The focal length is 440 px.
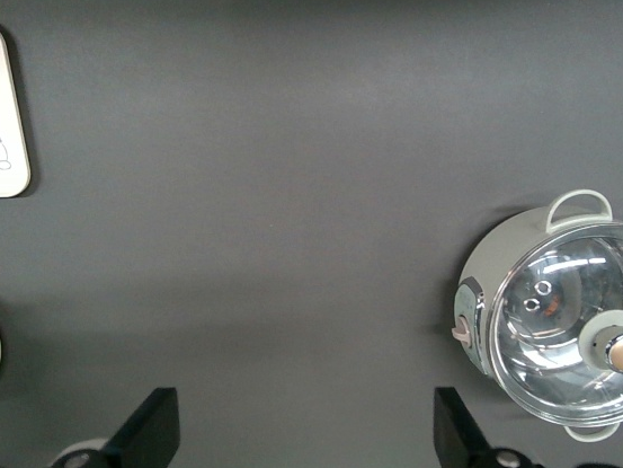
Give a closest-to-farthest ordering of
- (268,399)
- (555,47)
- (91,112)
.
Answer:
(555,47) < (91,112) < (268,399)

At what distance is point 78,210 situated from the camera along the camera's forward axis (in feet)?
1.984

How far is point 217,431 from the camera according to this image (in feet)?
2.167

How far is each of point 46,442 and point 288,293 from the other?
0.454 m

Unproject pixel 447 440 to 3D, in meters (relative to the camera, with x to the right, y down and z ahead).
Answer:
(0.041, 0.062, 0.126)

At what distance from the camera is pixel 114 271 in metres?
0.619

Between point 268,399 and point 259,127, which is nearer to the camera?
point 259,127

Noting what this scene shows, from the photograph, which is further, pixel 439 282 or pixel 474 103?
pixel 439 282

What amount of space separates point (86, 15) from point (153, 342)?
44.0 cm

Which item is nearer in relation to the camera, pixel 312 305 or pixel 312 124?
pixel 312 124

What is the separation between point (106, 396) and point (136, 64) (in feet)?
1.565

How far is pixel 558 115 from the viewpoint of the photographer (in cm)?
55.4

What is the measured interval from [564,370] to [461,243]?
7.91 inches

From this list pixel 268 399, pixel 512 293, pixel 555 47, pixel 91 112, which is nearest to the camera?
pixel 512 293

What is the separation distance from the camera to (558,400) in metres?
0.491

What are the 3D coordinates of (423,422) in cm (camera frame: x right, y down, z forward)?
(16.9, 28.6, 64.4)

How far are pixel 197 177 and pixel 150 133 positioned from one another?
0.082m

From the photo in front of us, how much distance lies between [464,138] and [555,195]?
0.148 metres

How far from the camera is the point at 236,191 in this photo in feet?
1.938

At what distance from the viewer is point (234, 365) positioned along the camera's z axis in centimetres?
63.9

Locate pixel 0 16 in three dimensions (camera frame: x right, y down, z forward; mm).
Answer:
(-387, -271, 563)

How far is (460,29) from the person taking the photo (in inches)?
21.29

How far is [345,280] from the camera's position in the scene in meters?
0.608
